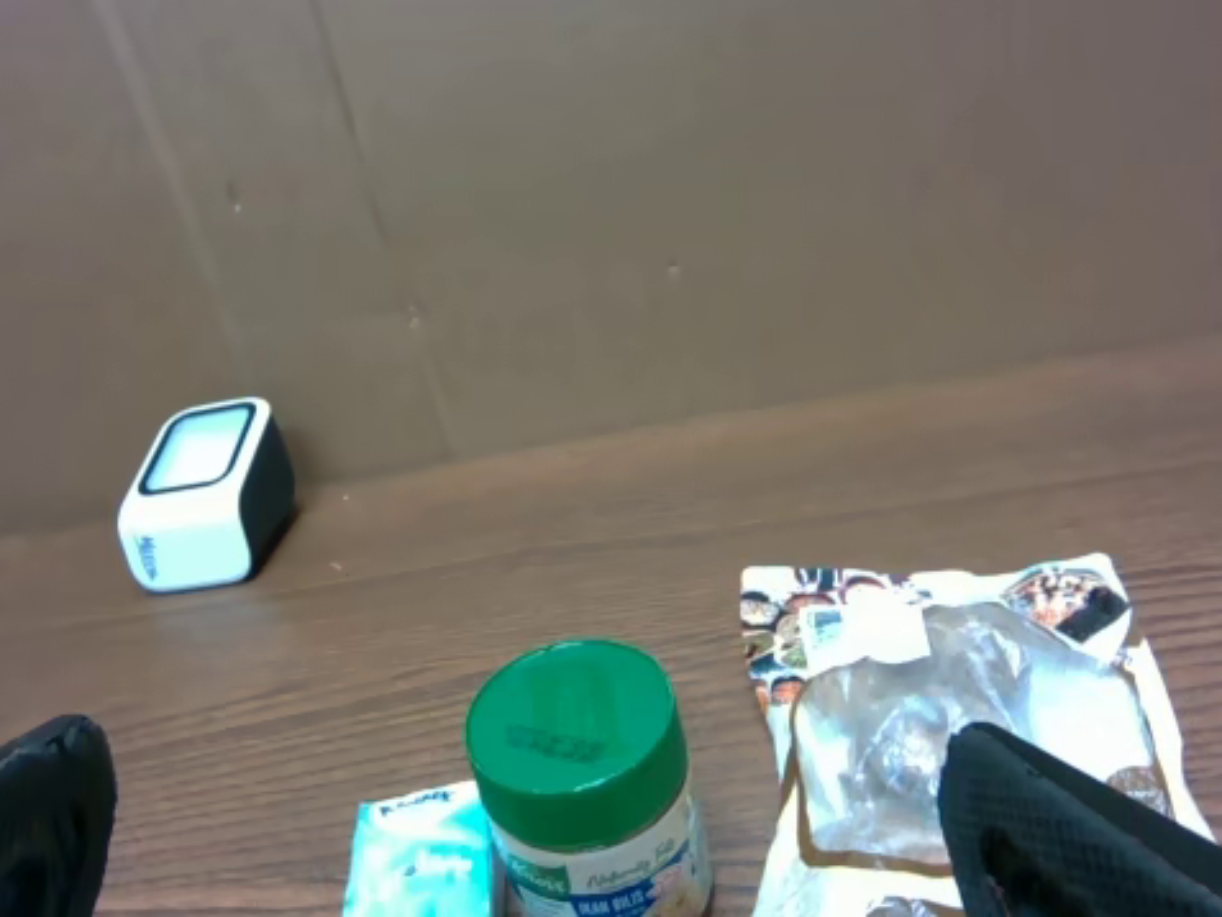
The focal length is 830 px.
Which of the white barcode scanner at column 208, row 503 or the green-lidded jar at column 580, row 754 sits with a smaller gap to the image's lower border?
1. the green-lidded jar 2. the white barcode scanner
1.
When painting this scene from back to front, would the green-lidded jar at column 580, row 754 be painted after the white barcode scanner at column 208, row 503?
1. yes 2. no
1.
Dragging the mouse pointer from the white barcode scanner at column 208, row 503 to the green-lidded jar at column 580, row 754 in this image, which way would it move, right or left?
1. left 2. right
2.
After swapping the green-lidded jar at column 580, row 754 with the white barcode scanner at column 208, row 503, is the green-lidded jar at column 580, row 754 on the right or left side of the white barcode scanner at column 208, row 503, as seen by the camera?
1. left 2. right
1.
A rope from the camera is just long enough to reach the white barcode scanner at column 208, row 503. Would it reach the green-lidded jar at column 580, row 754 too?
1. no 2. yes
2.
